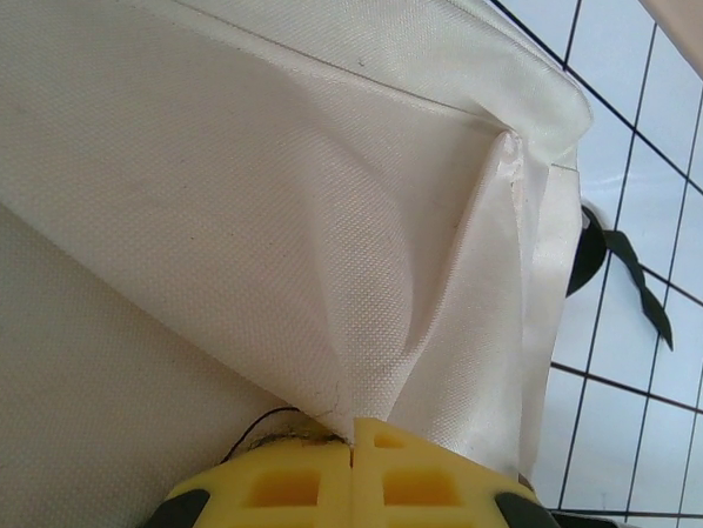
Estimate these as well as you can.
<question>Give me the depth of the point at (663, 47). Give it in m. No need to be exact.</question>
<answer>0.40</answer>
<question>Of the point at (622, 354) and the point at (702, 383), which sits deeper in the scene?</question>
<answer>point at (702, 383)</answer>
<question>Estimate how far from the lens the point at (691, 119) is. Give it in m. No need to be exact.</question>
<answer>0.43</answer>
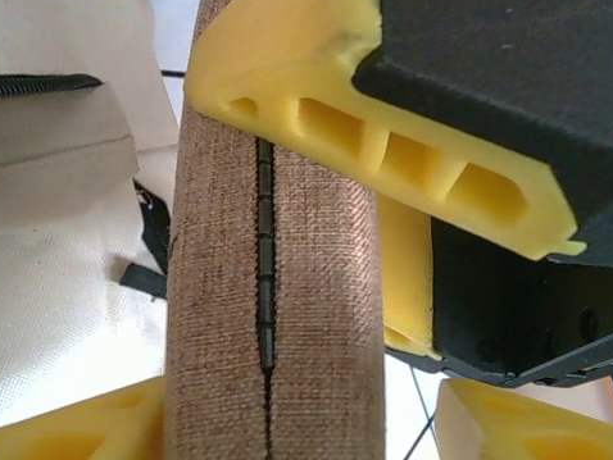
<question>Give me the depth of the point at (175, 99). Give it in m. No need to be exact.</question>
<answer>0.29</answer>
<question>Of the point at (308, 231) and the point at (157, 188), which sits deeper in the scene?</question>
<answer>point at (157, 188)</answer>
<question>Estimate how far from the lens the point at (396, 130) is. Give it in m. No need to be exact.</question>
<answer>0.06</answer>
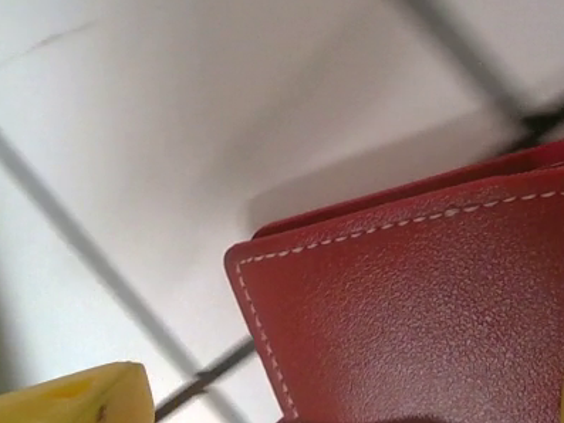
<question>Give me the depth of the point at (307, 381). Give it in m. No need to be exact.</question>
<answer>0.11</answer>
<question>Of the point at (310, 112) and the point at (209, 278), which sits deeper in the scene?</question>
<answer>point at (209, 278)</answer>
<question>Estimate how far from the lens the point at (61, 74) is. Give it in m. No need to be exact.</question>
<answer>0.13</answer>
